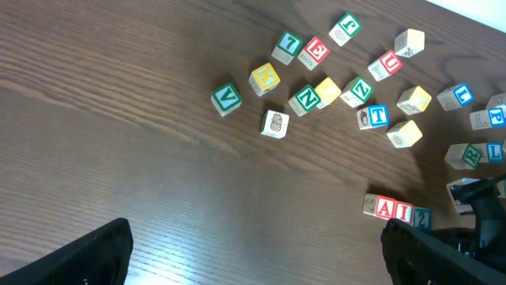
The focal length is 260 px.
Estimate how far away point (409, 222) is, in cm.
36.4
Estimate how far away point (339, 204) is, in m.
0.380
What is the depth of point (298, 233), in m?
0.365
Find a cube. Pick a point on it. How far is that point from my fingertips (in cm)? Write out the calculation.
Where the fingertips would meet: at (251, 233), depth: about 9.5 cm
Cube: at (225, 97), depth: about 33.6 cm
Forward = object depth - fingertip depth = 33.6 - 9.5 = 24.1 cm
Right of the fingertips: about -3.7 cm
Down from the fingertips: about -9.2 cm
Total distance = sqrt(forward^2 + right^2 + down^2) = sqrt(24.1^2 + (-3.7)^2 + (-9.2)^2) = 26.1 cm
